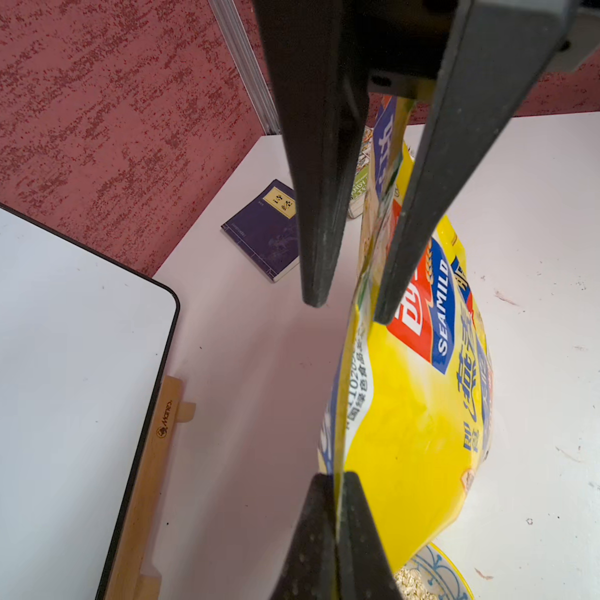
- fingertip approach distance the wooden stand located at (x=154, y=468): 15 cm
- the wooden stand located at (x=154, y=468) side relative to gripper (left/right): left
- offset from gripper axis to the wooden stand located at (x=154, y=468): left: 17 cm, then down: 19 cm
